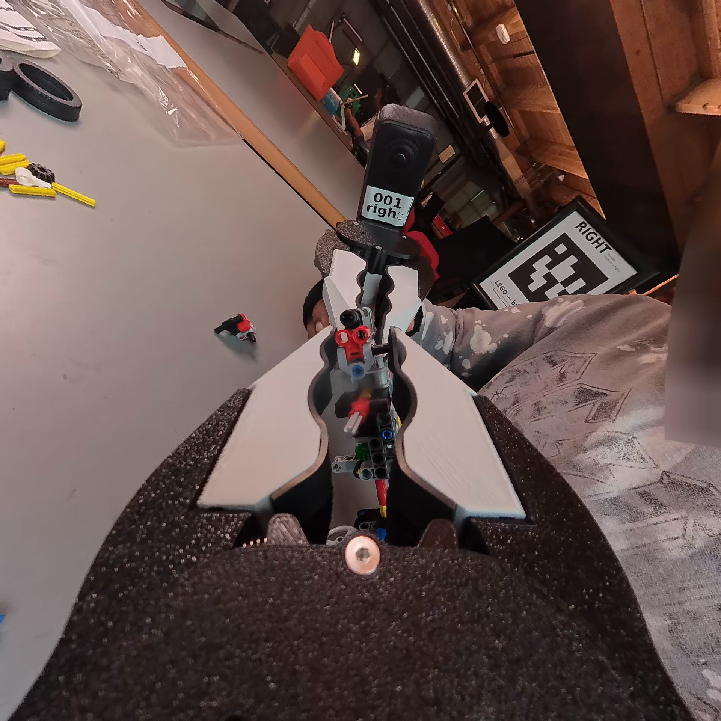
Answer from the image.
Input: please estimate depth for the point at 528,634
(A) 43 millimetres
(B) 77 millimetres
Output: A
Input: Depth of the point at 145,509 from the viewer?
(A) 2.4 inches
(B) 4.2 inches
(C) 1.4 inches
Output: A
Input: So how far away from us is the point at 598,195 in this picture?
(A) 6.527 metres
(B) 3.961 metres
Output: B
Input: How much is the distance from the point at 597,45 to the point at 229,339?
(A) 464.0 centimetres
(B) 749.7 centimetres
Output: A
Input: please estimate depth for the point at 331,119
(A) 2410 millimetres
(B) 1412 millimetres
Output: A
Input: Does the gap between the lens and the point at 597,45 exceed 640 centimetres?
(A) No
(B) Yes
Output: A
